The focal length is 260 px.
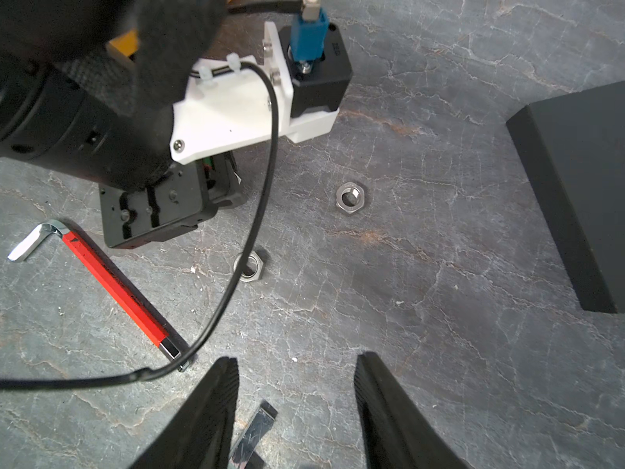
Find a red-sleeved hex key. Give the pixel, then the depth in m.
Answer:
(114, 284), 0.211 m

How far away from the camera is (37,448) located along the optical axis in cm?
19.7

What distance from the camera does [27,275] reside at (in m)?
0.220

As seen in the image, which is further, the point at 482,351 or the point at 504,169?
the point at 504,169

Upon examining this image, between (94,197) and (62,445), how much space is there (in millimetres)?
191

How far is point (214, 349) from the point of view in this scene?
0.697 feet

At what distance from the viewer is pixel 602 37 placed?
0.271m

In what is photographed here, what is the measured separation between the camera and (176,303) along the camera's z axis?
21.8 centimetres

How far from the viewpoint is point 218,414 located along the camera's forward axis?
7.6 cm

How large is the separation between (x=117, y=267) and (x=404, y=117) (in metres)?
0.293

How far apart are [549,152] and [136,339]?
365 mm

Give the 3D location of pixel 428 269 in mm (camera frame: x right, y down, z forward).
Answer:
(96, 27, 228)

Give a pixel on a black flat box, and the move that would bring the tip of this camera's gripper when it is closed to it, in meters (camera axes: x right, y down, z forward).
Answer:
(601, 190), offset (0.226, -0.080, 0.118)

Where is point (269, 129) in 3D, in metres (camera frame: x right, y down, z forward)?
(-0.023, -0.050, 0.131)

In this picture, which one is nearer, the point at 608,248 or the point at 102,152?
the point at 102,152

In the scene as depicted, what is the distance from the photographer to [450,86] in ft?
0.853

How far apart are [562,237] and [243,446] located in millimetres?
293

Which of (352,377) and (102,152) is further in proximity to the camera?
(352,377)

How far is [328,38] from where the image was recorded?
123 mm
